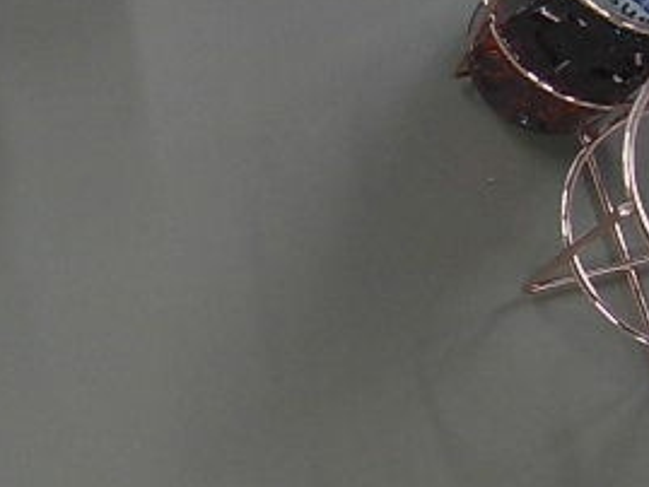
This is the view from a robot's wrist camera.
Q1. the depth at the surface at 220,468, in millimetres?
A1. About 399 mm

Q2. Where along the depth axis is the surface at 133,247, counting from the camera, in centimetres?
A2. About 41.7 cm

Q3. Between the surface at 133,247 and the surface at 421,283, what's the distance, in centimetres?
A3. About 10.9 cm

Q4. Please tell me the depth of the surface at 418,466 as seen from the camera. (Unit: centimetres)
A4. About 40.7 cm

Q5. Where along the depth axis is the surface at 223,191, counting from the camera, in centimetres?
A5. About 42.5 cm

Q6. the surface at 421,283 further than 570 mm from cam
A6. No

